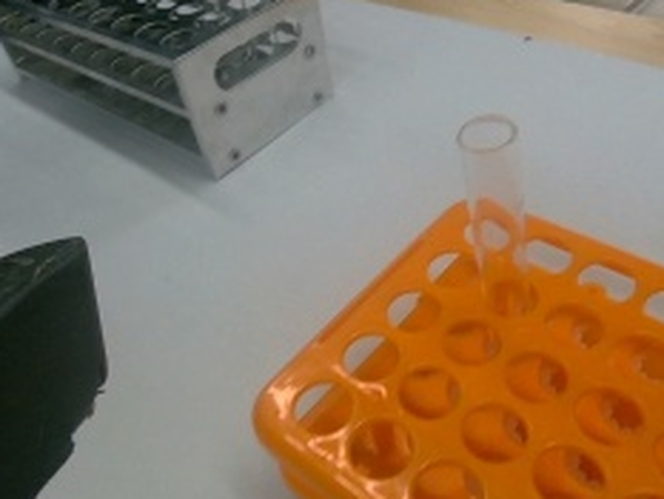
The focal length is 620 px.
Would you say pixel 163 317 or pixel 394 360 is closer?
pixel 394 360

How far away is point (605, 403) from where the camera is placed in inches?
6.60

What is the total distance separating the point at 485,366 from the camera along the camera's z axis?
18.1 cm

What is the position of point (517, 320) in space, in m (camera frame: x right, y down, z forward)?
(0.058, 0.022, 0.191)

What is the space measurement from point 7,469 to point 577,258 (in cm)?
18.2

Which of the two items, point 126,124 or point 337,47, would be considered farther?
point 337,47

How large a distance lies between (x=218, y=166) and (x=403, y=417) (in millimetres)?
217

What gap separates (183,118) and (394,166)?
0.387ft

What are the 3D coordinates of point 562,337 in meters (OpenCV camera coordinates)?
(0.070, 0.027, 0.185)

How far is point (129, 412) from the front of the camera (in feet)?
0.82

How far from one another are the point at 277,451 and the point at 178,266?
0.494ft

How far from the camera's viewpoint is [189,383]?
0.842 feet

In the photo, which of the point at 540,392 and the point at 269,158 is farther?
the point at 269,158

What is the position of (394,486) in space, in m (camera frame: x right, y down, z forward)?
(0.017, 0.062, 0.161)

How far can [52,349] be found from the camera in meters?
0.08

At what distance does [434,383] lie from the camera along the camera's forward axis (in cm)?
18.3

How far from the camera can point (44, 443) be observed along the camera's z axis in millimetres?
75

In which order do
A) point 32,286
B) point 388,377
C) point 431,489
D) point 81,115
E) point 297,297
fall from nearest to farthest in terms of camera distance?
point 32,286 < point 431,489 < point 388,377 < point 297,297 < point 81,115

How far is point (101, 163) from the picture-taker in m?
0.39

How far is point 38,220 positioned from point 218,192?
10.3cm

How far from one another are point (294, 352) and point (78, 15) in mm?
246

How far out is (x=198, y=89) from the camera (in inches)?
12.64

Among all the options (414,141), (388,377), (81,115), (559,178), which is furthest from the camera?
(81,115)
